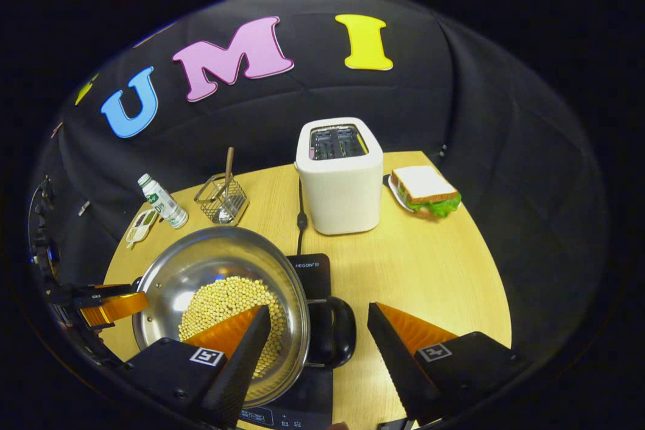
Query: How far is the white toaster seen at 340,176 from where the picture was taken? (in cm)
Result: Looks like 23.7 cm.
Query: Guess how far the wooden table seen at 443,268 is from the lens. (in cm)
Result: Its depth is about 26.3 cm.
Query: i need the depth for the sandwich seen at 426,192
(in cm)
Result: About 30.2 cm.
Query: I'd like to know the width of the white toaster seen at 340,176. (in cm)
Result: Just about 11.1 cm.
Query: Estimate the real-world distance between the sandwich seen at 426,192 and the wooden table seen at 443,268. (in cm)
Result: About 15.0 cm.
